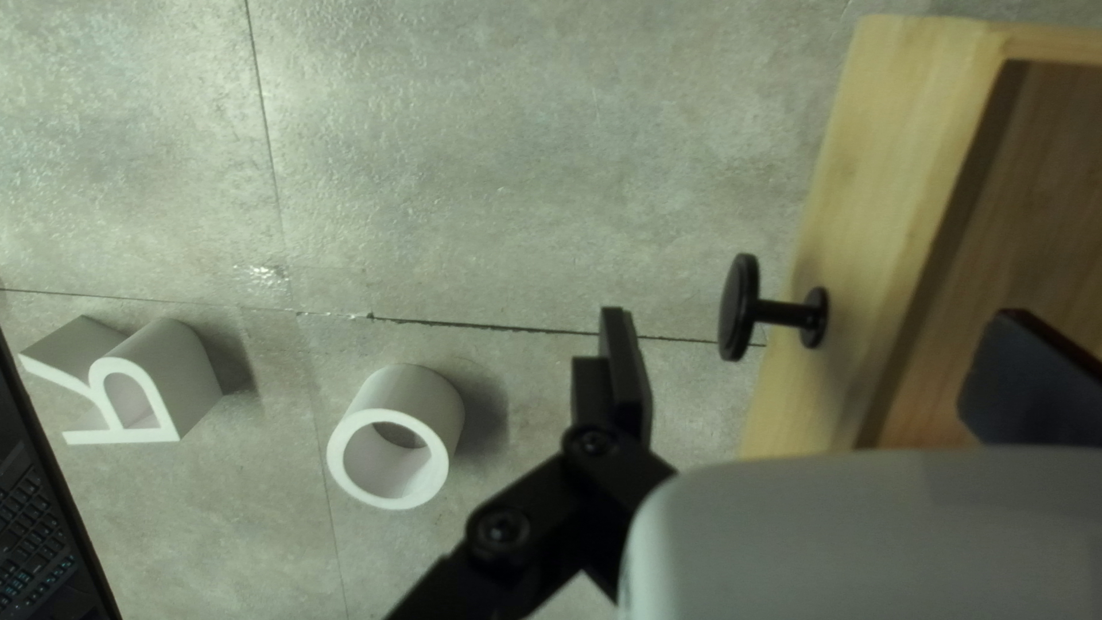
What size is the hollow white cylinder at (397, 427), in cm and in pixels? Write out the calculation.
Physical size ≈ 7.6 cm
Edges: (372, 504), (417, 366)
Size in pixels = √((417 - 372)² + (504 - 366)²) = 145 px
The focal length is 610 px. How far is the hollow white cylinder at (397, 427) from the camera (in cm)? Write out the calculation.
Depth = focal length · physical size / size in pixels = 610 · 7.6 / 145 = 32.0 cm
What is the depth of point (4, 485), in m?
0.633
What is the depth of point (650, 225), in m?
0.284
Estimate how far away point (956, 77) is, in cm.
11.7
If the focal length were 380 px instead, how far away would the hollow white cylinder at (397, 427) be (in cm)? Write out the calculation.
Depth = focal length · physical size / size in pixels = 380 · 7.6 / 145 = 19.9 cm
